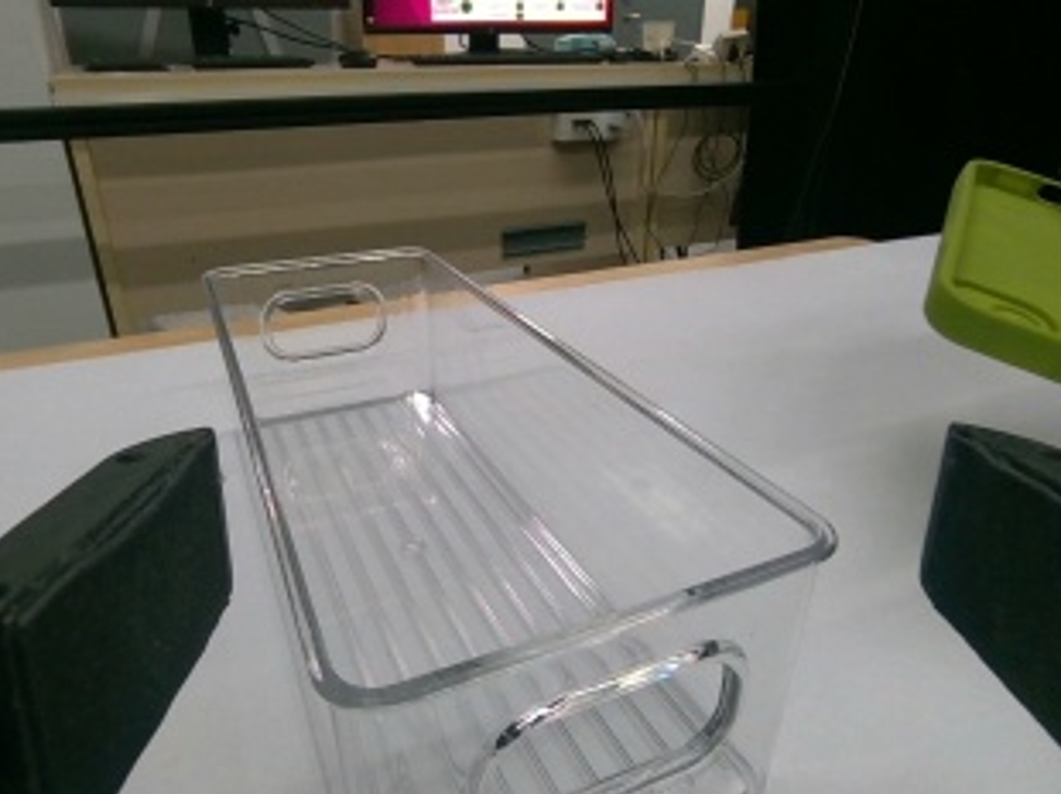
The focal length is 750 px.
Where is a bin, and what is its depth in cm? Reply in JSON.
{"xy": [487, 515], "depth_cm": 28.0}
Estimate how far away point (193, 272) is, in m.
1.404
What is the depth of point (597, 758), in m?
0.177
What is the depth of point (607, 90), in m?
1.230
